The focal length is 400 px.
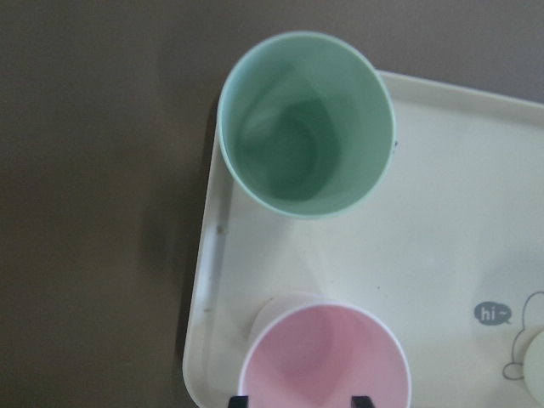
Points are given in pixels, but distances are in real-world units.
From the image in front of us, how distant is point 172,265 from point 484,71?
9.56 inches

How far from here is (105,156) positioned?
23.6 centimetres

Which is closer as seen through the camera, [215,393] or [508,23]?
[215,393]

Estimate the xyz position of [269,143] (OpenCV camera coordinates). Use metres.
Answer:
(-0.002, -0.039, 0.246)

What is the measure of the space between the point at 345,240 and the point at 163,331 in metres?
0.126

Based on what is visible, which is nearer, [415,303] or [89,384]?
[89,384]

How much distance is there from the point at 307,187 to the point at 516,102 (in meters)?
0.157

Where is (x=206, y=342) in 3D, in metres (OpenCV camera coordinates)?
(-0.041, 0.084, 0.244)

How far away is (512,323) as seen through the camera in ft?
0.891

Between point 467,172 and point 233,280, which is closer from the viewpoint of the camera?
point 233,280

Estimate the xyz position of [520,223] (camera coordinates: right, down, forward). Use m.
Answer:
(0.171, 0.012, 0.272)

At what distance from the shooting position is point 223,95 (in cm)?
17.1

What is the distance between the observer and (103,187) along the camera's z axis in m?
0.236

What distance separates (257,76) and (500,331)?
234mm

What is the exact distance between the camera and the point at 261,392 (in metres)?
0.229

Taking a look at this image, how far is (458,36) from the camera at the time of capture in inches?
10.47

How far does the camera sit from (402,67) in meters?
0.261

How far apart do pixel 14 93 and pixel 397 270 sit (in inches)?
10.18

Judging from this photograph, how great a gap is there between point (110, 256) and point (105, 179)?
4.6 cm

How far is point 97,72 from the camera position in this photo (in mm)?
236

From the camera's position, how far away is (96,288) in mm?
236
